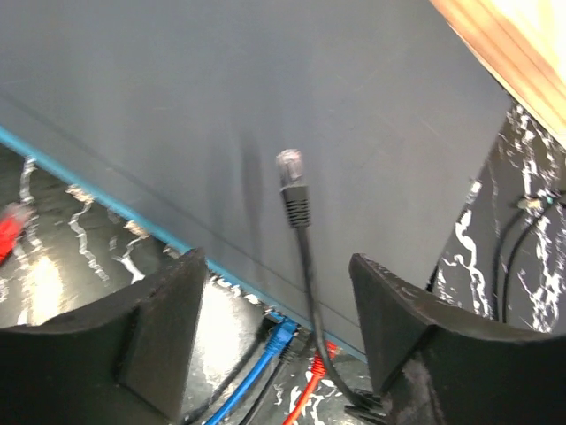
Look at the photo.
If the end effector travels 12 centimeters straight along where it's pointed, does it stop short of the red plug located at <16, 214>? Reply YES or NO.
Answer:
NO
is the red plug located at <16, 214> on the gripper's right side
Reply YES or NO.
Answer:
NO
